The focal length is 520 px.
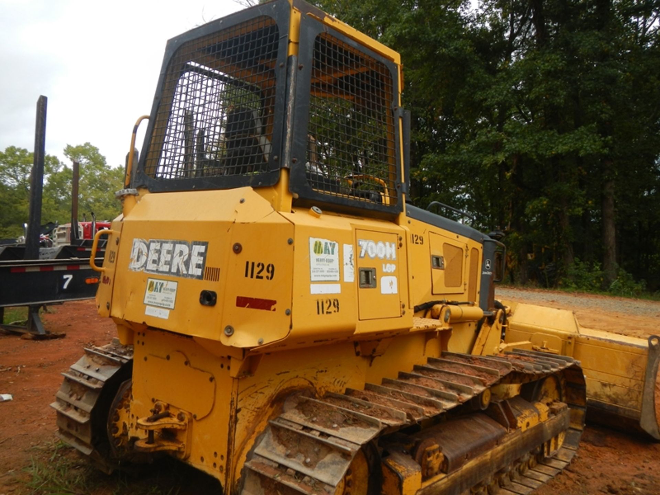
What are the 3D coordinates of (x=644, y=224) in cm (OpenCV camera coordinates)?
(1492, -107, 2484)

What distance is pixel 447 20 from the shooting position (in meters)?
18.9

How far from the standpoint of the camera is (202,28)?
3117mm

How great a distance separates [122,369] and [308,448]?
5.80ft

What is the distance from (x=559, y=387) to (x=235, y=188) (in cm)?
379

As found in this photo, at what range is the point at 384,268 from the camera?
2.92 meters

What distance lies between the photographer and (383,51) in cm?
324

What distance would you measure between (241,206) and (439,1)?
19.0 meters

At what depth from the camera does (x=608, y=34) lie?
16.9m

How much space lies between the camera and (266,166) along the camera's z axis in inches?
106

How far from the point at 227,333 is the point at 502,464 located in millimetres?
2333

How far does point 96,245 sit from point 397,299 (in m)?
1.82

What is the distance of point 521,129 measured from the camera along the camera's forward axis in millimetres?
16578

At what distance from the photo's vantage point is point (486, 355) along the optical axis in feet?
14.6

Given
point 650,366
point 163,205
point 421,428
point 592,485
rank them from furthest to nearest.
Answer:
point 650,366 → point 592,485 → point 421,428 → point 163,205

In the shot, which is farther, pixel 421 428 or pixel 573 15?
pixel 573 15

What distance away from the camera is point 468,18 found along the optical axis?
65.6ft

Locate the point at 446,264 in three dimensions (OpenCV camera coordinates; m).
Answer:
(0.88, 0.13, 3.97)

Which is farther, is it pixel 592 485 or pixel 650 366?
pixel 650 366

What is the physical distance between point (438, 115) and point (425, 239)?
19.5 metres

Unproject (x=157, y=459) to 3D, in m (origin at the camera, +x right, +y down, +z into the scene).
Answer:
(-1.19, 1.47, 3.62)

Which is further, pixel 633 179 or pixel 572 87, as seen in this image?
pixel 633 179

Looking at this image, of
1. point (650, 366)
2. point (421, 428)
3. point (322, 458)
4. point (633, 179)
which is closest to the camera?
point (322, 458)
